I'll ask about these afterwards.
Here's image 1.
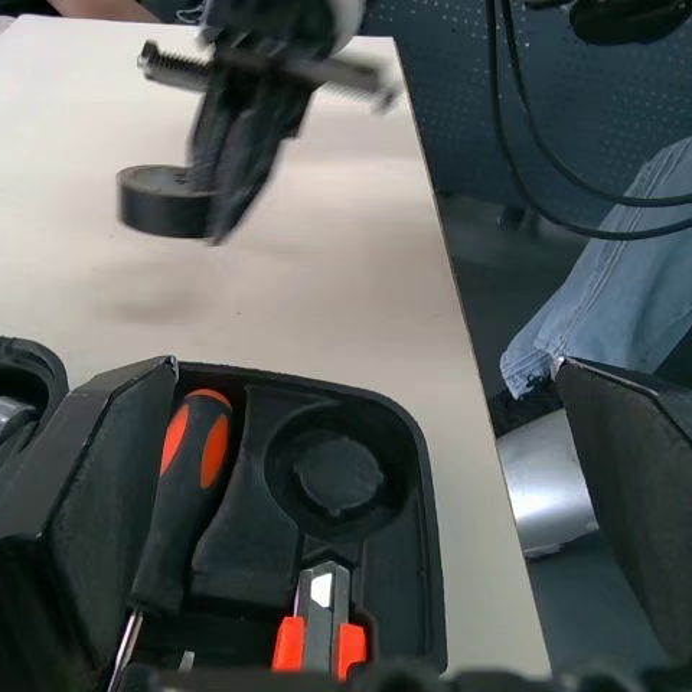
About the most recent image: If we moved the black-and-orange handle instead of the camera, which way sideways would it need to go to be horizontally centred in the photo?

right

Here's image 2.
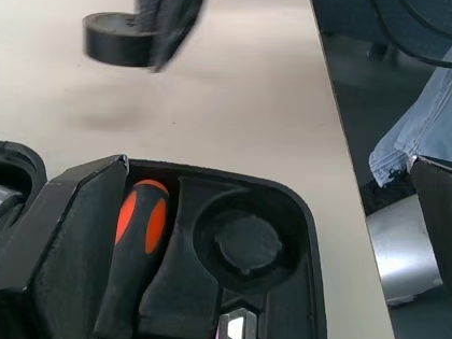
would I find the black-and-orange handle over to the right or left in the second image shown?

left

